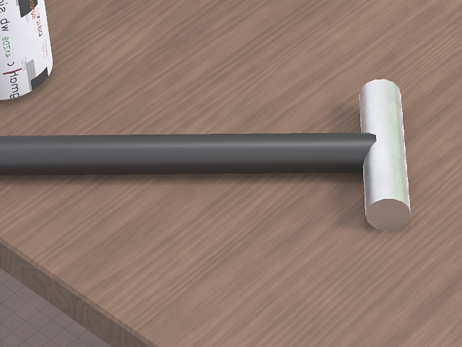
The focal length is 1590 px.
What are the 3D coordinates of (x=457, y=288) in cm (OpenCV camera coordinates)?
(13.2, 6.7, 92.7)

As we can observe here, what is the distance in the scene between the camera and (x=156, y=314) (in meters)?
0.920

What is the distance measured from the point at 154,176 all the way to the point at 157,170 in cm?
1.3

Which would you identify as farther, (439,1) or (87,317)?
(439,1)

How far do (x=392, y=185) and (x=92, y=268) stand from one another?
0.186 meters

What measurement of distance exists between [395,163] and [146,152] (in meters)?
0.153

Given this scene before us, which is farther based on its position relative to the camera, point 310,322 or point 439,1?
point 439,1

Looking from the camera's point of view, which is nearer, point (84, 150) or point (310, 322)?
point (310, 322)

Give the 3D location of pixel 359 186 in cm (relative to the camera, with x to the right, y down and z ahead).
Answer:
(8.0, 0.8, 99.2)

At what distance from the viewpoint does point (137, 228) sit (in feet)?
3.189

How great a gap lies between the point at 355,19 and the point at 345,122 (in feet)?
0.356

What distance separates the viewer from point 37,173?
3.276 feet

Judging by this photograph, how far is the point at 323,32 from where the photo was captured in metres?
1.105

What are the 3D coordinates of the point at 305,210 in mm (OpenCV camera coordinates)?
(46, 23, 978)

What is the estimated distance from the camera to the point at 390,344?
35.35 inches

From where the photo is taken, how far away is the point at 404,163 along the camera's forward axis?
3.204 feet

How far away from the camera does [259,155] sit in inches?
38.80

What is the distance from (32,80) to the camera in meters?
1.056

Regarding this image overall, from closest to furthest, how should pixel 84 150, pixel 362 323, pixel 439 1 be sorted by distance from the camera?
pixel 362 323 < pixel 84 150 < pixel 439 1

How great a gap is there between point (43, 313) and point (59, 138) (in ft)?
3.616

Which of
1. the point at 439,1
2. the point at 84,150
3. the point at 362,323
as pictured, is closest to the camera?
the point at 362,323

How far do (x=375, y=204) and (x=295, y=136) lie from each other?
0.074 meters

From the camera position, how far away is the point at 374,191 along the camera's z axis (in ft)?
3.129
